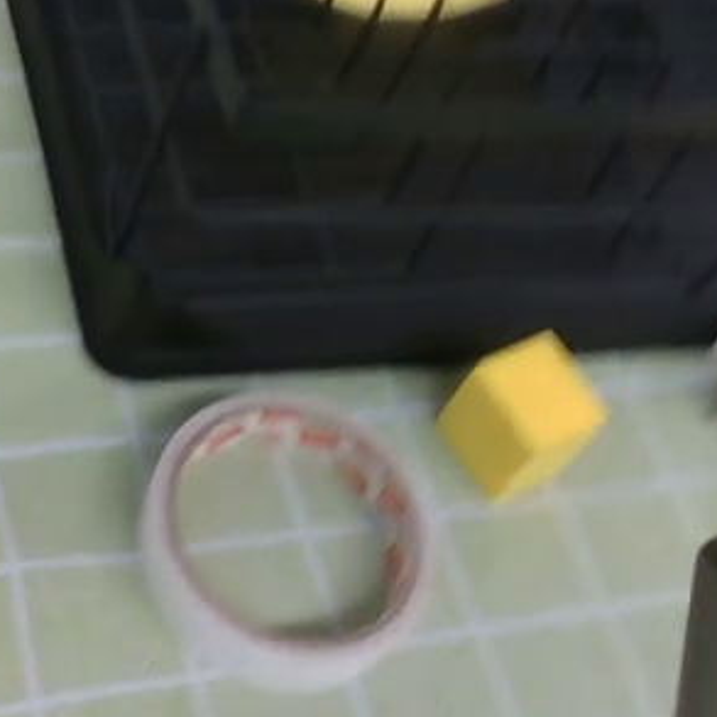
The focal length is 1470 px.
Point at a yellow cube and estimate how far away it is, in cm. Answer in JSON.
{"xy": [524, 409], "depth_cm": 49.6}
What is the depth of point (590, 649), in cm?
48.8
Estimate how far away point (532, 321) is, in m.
0.544
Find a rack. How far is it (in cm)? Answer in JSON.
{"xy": [688, 128], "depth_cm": 46.7}
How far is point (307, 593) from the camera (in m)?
0.471
